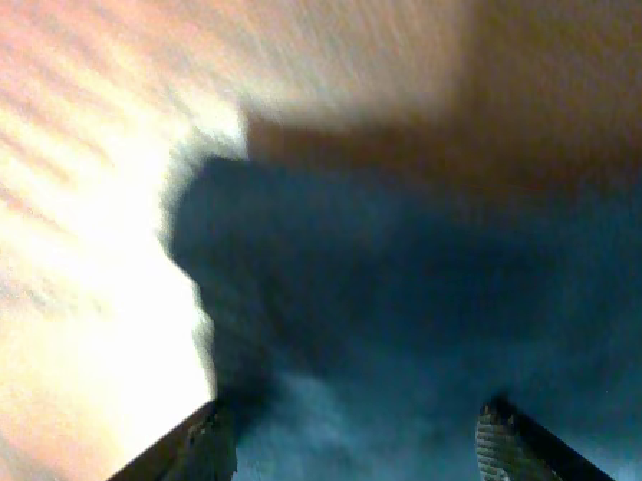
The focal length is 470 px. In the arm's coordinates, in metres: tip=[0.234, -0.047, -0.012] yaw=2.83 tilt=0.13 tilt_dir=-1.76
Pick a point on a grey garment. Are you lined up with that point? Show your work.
Grey garment: pixel (616, 306)
Spot straight below the gripper: (352, 423)
Offset right in the picture ≈ 0.048 m
Offset up in the picture ≈ 0.028 m
Picture right, in the arm's axes = (cos(yaw), sin(yaw)) = (cos(2.83), sin(2.83)) = (-0.952, 0.307)
Picture up, in the arm's axes = (-sin(yaw), cos(yaw)) = (-0.307, -0.952)
Move = offset right × picture right + offset up × picture up = 0.048 × (-0.952, 0.307) + 0.028 × (-0.307, -0.952) = (-0.054, -0.012) m
New position = tip + move = (0.234, -0.047) + (-0.054, -0.012) = (0.180, -0.059) m
Length of the move = √((-0.054)² + (-0.012)²) = 0.055 m
Lined up (within 0.02 m)? 0.055 ≥ 0.02, so no
